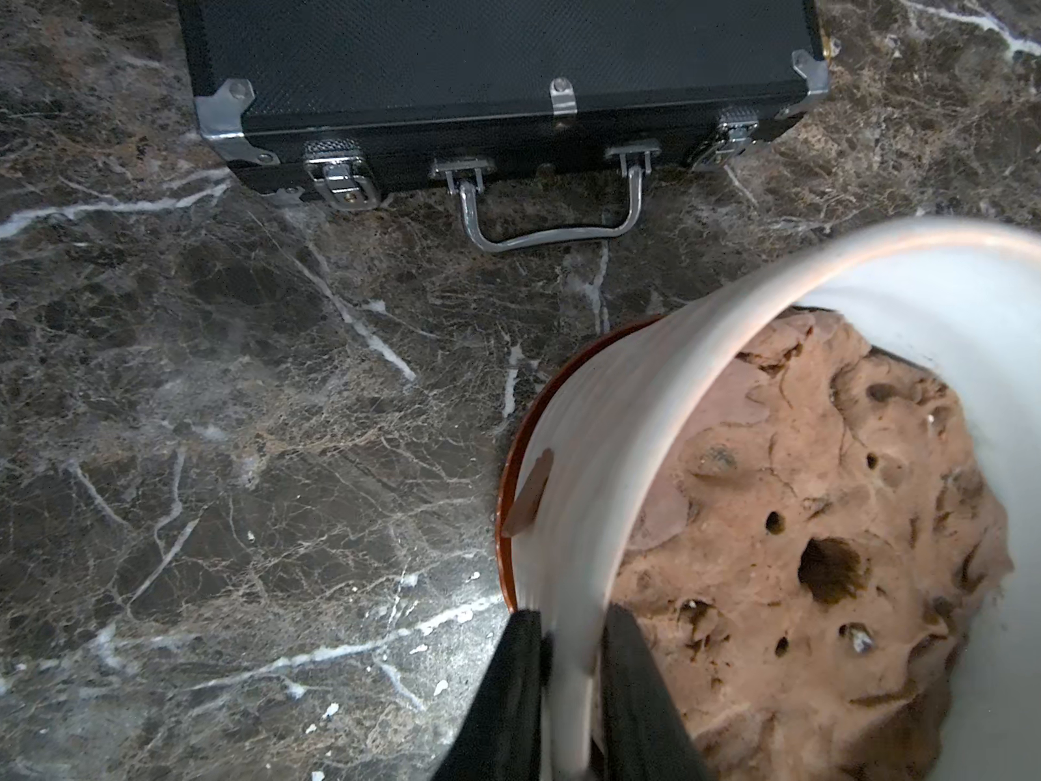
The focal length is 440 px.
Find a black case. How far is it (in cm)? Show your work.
Position in the image: (500, 73)
Opposite edges: (197, 126), (794, 126)
Size in pixels = 794 − 197 = 597 px
Actual size ≈ 29.5 cm
Distance = focal length × actual size / size in pixels = 440 × 29.5 / 597 = 21.7 cm
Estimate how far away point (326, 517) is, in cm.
23.1
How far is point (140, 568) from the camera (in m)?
0.213
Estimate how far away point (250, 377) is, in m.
0.227
